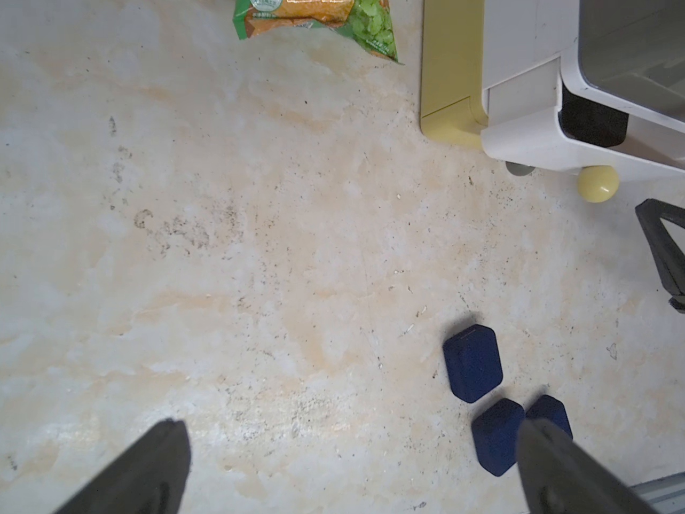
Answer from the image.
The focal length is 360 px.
Right now, the yellow knob seen at (598, 178) is 287 mm from the gripper tips.
